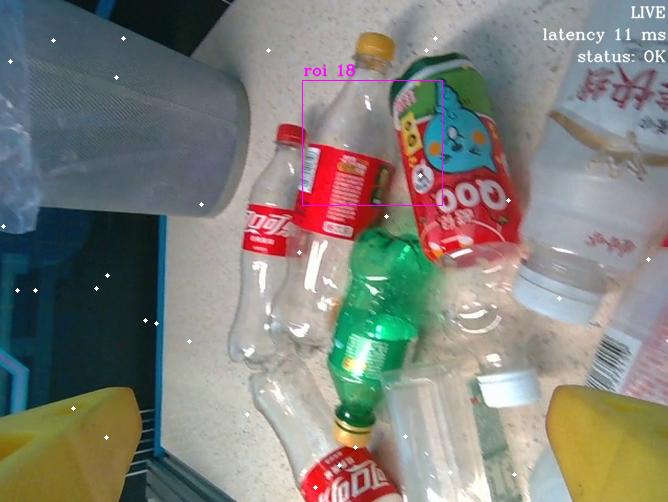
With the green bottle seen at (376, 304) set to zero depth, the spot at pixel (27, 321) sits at 0.415 m.
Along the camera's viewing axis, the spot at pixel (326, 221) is 0.306 m out.
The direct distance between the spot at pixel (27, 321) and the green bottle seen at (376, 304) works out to 0.693 m.
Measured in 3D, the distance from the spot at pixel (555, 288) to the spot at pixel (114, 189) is 0.460 m.
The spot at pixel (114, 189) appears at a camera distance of 0.469 m.
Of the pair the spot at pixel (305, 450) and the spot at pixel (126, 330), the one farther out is the spot at pixel (126, 330).
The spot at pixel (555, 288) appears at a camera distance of 0.187 m.
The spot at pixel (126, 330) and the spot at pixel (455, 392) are 0.731 m apart.
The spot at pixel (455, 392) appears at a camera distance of 0.228 m.
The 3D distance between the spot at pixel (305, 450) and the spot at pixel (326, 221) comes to 0.180 m.
